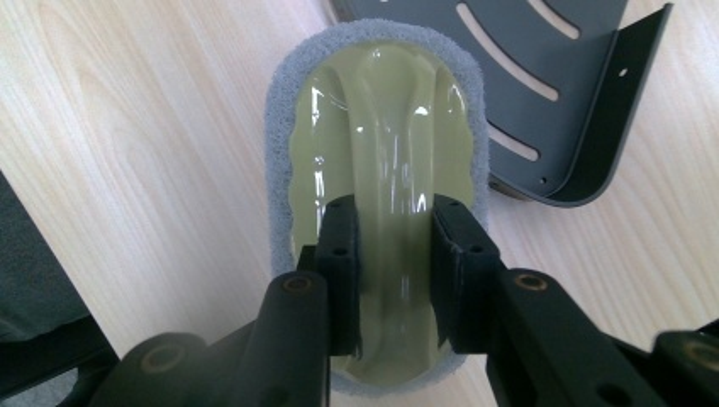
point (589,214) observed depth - 24.7 cm.
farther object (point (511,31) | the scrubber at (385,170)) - Point (511,31).
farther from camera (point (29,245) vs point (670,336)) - Point (29,245).
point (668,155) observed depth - 24.7 cm.
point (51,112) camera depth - 21.8 cm.
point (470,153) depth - 12.0 cm.
